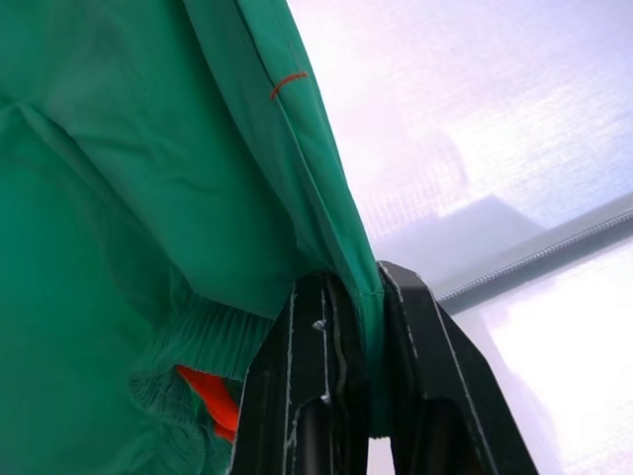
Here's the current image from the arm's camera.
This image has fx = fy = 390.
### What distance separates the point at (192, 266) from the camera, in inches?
Depth: 4.0 inches.

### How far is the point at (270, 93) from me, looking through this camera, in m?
The depth is 0.070 metres.

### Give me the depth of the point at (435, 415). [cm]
Estimated at 6.0 centimetres.

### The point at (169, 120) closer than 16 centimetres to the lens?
yes

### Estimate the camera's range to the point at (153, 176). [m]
Looks like 0.104 metres.

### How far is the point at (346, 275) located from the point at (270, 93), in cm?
Estimated: 3.6 centimetres.

